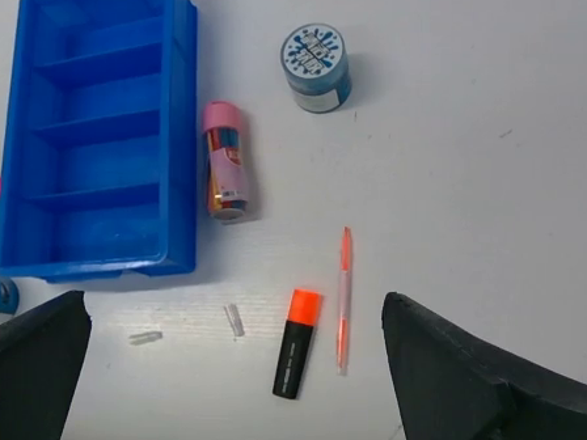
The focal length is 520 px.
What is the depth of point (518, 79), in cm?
50.7
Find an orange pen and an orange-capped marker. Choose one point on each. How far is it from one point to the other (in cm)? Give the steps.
Orange pen: at (345, 275), depth: about 50.6 cm
Orange-capped marker: at (304, 307), depth: about 50.0 cm
Difference in the image plane: about 5.0 cm
Depth difference = 50.6 - 50.0 = 0.6 cm
Straight-line distance = sqrt(difference in the image plane^2 + depth difference^2) = sqrt(5.0^2 + 0.6^2) = 5.0 cm
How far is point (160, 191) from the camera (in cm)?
49.2
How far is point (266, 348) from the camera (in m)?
0.516
